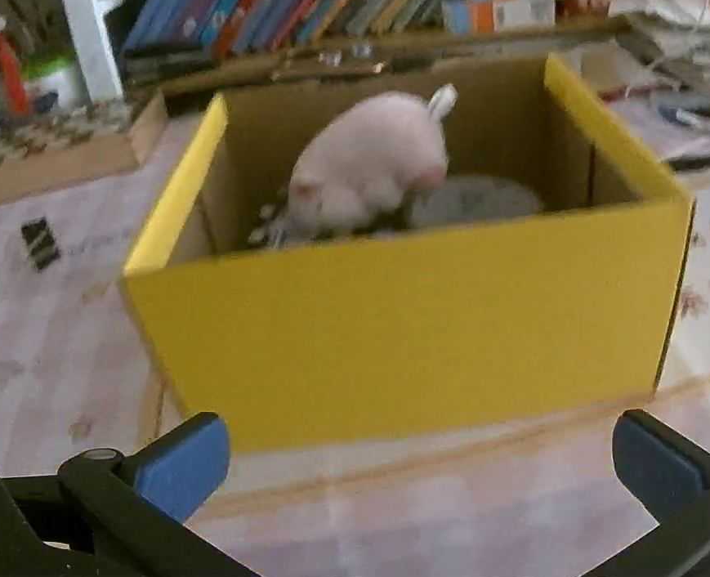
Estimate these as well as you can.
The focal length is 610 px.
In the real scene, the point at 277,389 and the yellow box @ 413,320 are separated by 7.3 centimetres, point to point.
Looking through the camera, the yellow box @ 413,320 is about 25.4 centimetres away.
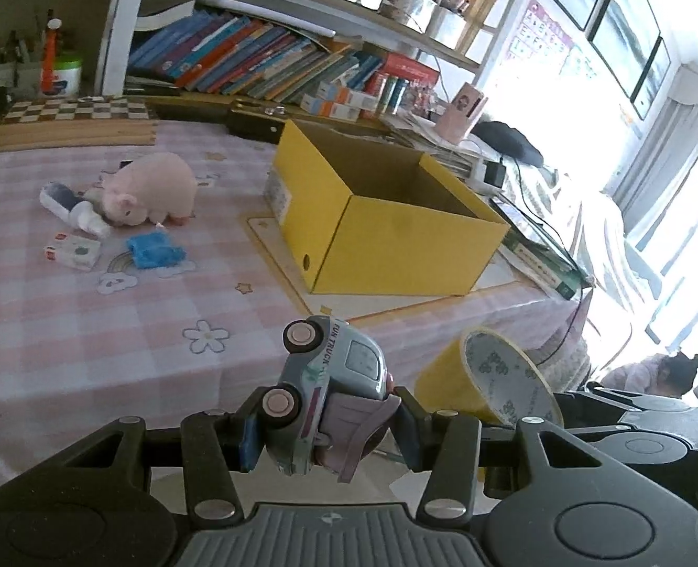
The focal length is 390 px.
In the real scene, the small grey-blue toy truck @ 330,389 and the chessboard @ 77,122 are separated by 59.9 centimetres, point to point.
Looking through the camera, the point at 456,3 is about 82.5 centimetres away.
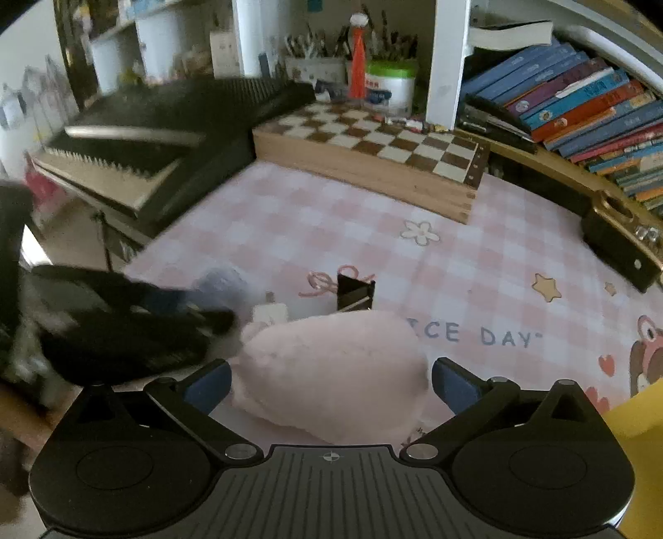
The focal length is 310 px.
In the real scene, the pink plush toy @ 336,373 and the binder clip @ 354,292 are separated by 7.8 centimetres, point to point.
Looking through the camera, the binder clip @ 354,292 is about 20.8 centimetres away.
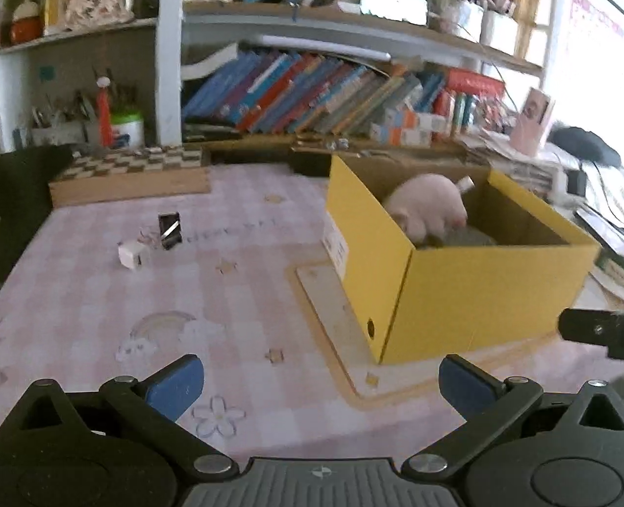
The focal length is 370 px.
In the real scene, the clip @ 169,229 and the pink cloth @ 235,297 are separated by 13.5 centimetres, point to point.
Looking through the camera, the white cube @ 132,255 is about 38.0 centimetres away.
